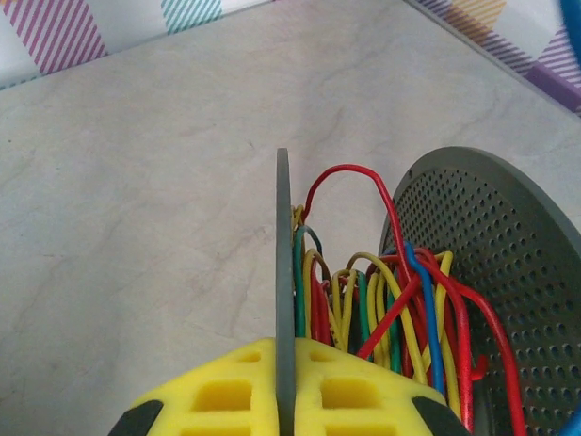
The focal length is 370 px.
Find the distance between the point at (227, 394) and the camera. Maybe 2.8 inches.
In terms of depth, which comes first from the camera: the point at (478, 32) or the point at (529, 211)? That would be the point at (529, 211).
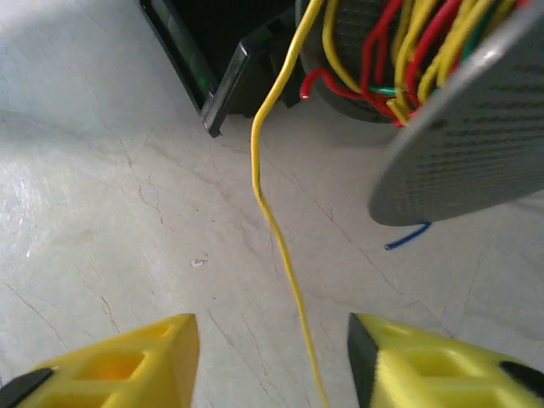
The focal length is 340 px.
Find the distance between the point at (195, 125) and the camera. Maybe 9.3 inches.
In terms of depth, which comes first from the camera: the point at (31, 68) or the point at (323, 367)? That would be the point at (323, 367).
